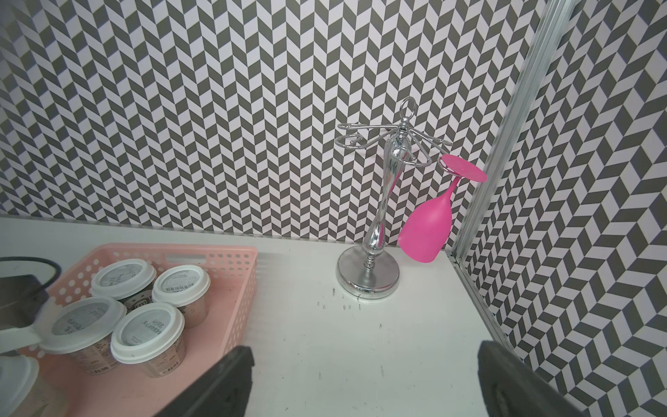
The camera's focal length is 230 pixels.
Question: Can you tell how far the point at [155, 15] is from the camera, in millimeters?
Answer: 398 mm

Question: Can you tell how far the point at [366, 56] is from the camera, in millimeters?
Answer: 440 mm

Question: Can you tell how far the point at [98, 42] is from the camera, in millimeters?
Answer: 412 mm

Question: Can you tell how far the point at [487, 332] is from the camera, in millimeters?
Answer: 465 mm

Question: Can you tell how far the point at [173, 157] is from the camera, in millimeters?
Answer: 511 mm

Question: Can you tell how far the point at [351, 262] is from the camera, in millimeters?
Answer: 545 mm

